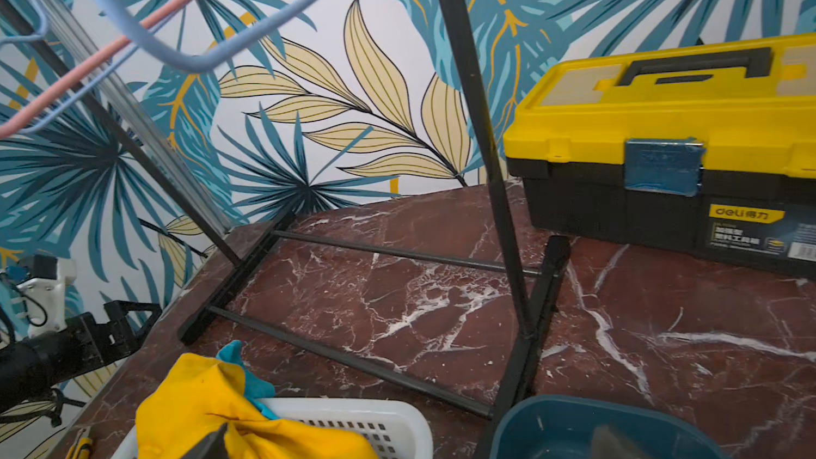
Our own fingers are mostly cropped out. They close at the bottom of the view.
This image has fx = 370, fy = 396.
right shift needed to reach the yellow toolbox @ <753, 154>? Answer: yes
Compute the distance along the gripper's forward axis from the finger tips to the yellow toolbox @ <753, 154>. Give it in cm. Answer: 25.7
